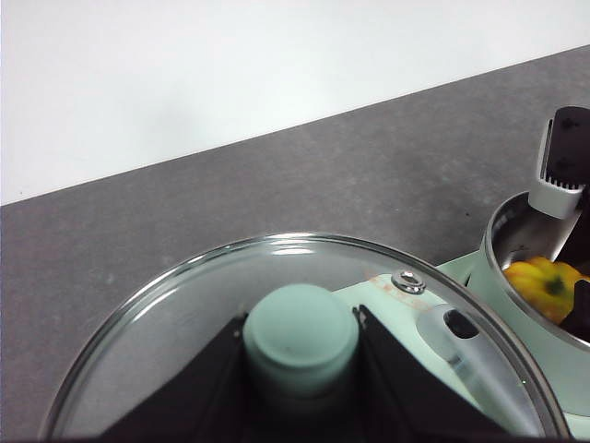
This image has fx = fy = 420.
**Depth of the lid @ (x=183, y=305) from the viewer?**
Roughly 0.164 m from the viewpoint.

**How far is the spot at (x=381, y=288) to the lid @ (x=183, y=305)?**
Looks like 0.080 m.

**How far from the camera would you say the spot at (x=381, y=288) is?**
It's roughly 0.173 m from the lens.

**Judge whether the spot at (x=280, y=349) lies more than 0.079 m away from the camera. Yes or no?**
Yes.

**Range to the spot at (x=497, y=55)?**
Approximately 0.781 m.

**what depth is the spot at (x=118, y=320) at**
The camera is 0.156 m from the spot at (x=118, y=320).

